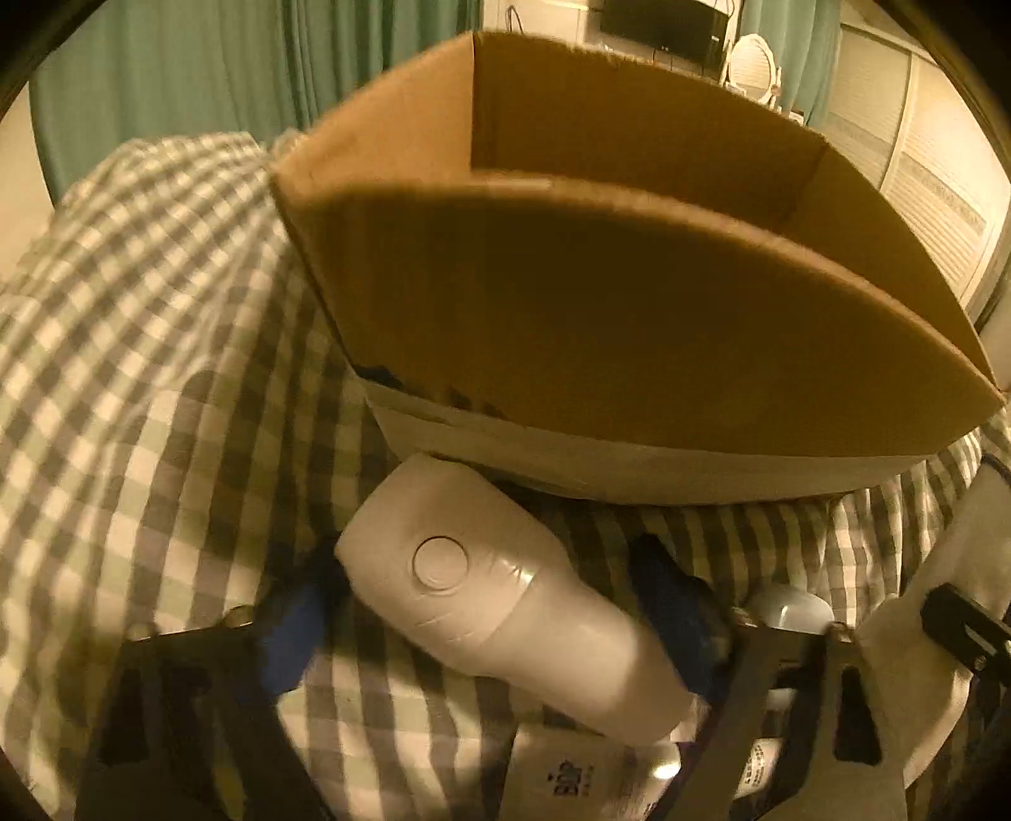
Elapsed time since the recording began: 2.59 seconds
(1) What's farther from the viewpoint: the box at <631, 329> or the round button at <440, 565>?
Solution: The round button
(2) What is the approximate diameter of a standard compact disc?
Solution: About 12 centimetres
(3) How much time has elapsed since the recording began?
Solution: 2.59 seconds
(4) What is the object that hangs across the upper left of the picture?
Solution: It is a green curtain.
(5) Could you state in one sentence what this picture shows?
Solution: The picture shows a gripper positioned around a white bottle-shaped object on a checkered cloth, with an open cardboard box just behind it.
(6) Grasp planning: width of the round button at <440, 565>?
Solution: 1.1cm
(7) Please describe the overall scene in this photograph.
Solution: An open cardboard box rests on a checkered cloth in what appears to be a bedroom, with a white bottle-shaped object lying in front of it between the jaws of a gripper. Other small items lie nearby on the cloth. Green curtains, a dark screen, a round mirror and pale slatted doors are visible in the background.
